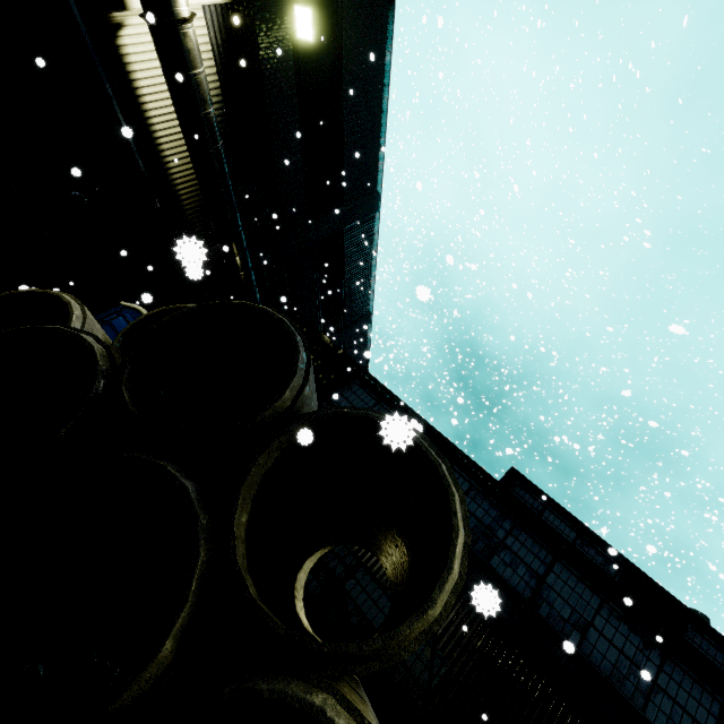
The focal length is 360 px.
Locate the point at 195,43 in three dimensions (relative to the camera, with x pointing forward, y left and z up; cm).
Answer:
(847, 390, 745)

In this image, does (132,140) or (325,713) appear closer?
(325,713)

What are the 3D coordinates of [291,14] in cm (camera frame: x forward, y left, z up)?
(1074, 210, 1032)

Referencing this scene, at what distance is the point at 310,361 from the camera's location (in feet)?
13.2

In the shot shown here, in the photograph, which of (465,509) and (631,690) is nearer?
(465,509)

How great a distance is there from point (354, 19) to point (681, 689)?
20.4 m

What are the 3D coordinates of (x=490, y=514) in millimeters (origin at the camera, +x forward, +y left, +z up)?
(10094, -3580, -4243)

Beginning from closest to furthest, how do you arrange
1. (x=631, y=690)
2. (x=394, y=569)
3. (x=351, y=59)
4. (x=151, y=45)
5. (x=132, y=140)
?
(x=394, y=569)
(x=631, y=690)
(x=151, y=45)
(x=132, y=140)
(x=351, y=59)

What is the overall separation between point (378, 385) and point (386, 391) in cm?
38

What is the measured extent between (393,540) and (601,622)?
22.4 ft

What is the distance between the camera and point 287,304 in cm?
1808

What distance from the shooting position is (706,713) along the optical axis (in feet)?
25.2

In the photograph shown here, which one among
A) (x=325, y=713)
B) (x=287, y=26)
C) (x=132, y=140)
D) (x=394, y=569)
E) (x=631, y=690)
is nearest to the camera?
(x=325, y=713)

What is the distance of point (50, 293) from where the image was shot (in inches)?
226

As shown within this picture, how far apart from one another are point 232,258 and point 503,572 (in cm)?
1258

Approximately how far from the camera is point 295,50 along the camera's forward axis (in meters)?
11.4

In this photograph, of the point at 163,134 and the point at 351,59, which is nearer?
the point at 163,134

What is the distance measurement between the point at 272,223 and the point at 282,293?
141 inches

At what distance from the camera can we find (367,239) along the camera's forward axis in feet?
63.8

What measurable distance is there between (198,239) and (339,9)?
871cm

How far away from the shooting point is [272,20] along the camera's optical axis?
10500 millimetres

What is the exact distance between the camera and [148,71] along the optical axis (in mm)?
9258

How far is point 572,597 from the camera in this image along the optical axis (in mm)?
8906
